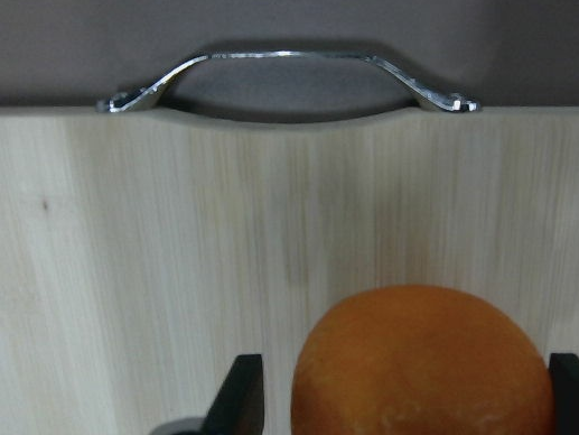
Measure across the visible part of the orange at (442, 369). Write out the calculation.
Physical size ≈ 6.3 cm
Edges: (296, 369), (545, 369)
Size in pixels = 545 - 296 = 249 px
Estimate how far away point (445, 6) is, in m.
0.156
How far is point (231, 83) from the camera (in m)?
0.163
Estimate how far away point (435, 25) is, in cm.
15.8
